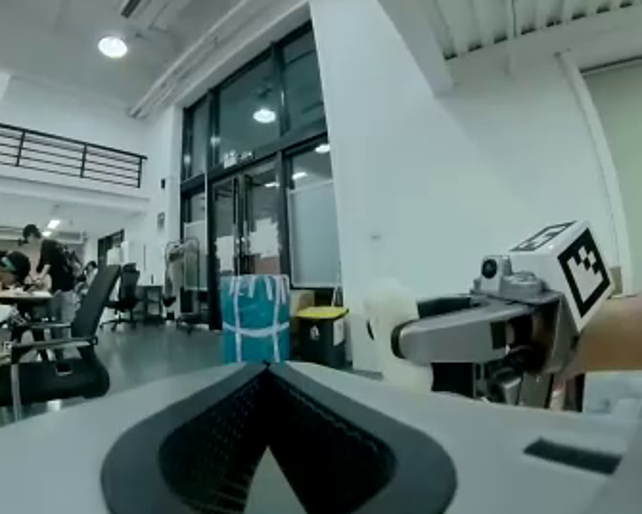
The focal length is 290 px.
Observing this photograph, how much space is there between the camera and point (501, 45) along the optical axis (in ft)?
6.656

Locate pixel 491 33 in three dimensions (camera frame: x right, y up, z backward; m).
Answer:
(1.526, 1.807, -1.909)

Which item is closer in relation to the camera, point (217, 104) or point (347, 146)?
point (347, 146)

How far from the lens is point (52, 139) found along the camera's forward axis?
3855 mm

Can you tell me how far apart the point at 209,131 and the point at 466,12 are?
445.6cm

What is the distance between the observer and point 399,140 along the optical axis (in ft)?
8.743

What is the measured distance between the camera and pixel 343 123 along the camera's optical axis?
2.977 meters

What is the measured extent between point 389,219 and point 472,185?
79.6 cm

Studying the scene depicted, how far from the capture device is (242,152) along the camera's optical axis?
4.289 meters

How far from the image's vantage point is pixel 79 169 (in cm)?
439.6

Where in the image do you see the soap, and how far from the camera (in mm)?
[386, 323], 217 mm

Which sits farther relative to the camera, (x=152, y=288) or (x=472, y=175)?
(x=152, y=288)

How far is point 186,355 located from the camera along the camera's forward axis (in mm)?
3055

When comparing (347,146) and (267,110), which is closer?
(347,146)

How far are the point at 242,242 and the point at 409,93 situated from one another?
2.992 meters

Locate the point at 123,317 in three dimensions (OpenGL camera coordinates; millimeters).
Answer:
(-3805, -1289, -4857)

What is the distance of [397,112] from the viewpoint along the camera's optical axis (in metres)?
2.654

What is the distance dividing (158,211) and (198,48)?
10.655 feet
